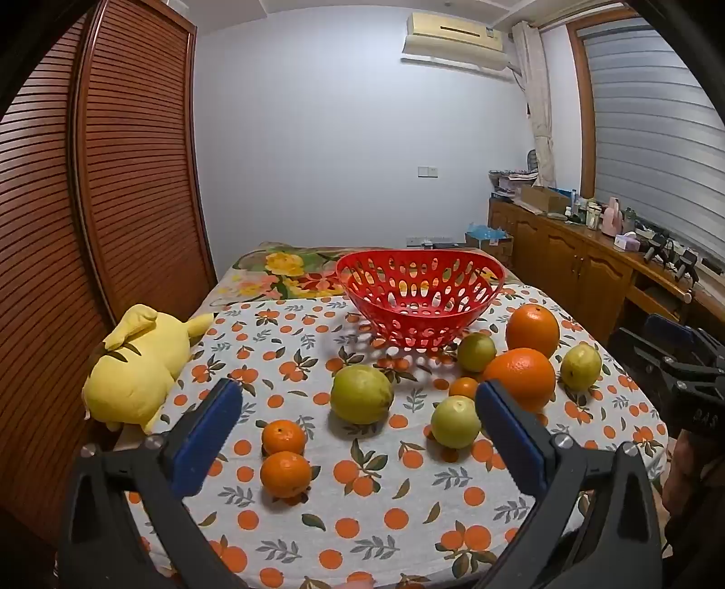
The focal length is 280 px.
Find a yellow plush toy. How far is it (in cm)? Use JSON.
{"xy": [137, 364], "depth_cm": 47.0}
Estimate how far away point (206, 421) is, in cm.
7.6
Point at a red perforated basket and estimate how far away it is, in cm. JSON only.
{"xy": [419, 297], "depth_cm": 49.9}
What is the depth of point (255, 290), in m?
1.123
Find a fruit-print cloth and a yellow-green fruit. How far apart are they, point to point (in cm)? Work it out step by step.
Fruit-print cloth: at (393, 508), depth: about 19.3 cm
Yellow-green fruit: at (361, 395), depth: about 25.7 cm
Gap in the image plane: about 9.5 cm
Depth gap = 25.7 - 19.3 = 6.4 cm
Distance = sqrt(gap in the image plane^2 + depth gap^2) = sqrt(9.5^2 + 6.4^2) = 11.5 cm
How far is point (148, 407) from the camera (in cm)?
44.7
